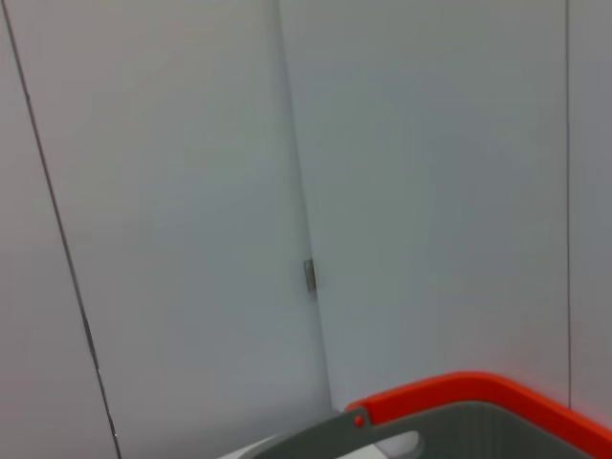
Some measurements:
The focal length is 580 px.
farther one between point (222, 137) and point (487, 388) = point (222, 137)
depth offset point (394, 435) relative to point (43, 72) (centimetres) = -14.8
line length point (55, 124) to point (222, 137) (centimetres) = 18.5
